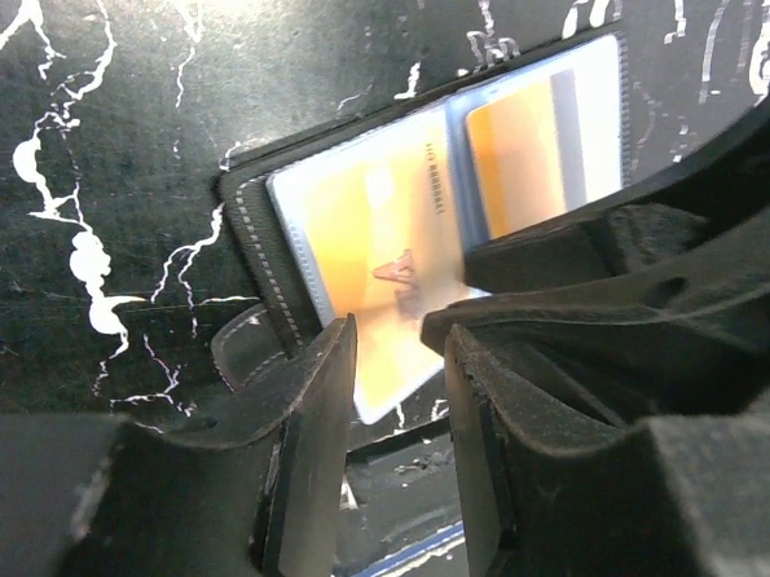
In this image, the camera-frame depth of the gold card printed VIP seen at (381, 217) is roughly 16.2 centimeters.
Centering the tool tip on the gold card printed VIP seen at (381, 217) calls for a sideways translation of 0.6 centimeters left.
